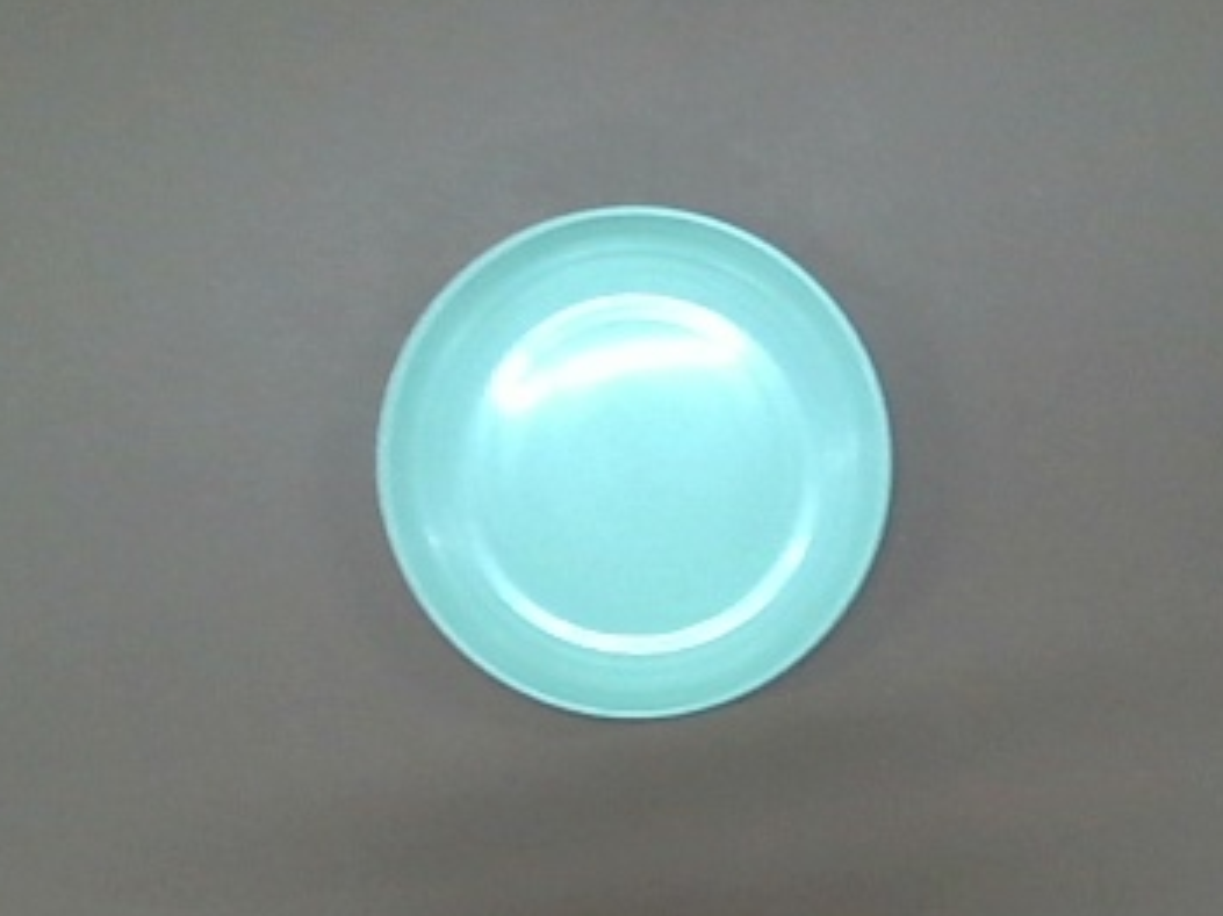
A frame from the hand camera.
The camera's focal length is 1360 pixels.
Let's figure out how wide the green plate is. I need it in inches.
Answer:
7.8 inches
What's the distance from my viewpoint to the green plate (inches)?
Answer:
21.2 inches
